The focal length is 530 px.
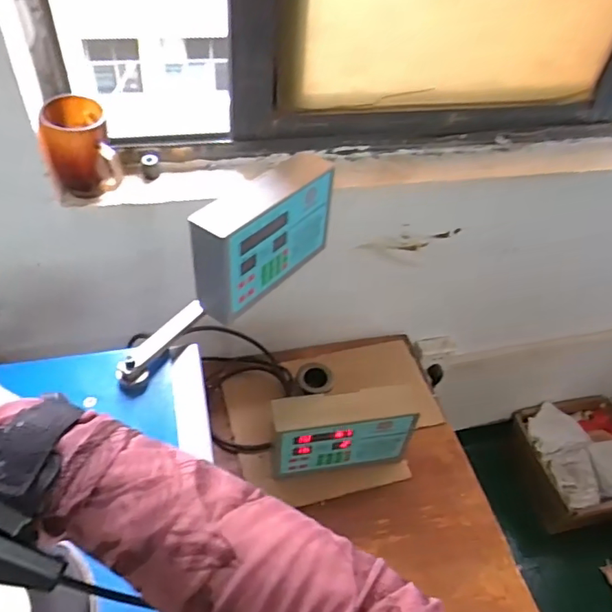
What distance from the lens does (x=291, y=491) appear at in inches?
34.10

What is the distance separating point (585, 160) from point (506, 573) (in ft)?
2.195

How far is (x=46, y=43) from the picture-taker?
65.8cm

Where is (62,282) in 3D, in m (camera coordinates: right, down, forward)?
(-0.387, -0.038, 0.845)

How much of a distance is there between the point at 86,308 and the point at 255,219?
1.383ft

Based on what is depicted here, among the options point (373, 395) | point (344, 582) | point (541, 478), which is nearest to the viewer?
point (344, 582)

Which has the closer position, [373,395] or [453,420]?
[373,395]

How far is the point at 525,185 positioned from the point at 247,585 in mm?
860

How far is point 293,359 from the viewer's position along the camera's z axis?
1.053m

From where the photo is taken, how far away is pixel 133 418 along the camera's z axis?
2.200 ft

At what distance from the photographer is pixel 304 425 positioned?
2.614 feet

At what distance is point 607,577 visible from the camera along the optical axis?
136.1 cm

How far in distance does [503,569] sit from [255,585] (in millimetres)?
703

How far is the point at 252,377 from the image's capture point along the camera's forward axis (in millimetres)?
986

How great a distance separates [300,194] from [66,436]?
0.507 m

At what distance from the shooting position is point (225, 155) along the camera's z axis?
81.9 cm

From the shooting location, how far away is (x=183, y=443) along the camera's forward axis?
66.4 cm

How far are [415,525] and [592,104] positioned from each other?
75.8 centimetres

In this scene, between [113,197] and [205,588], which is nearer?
[205,588]

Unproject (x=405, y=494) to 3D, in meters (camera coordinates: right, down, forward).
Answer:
(0.166, 0.315, 0.889)

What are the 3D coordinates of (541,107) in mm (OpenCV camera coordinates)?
(390, -328, 882)

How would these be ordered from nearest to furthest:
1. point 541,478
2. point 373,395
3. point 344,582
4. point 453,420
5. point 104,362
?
point 344,582 < point 104,362 < point 373,395 < point 541,478 < point 453,420

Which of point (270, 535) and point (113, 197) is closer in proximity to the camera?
point (270, 535)
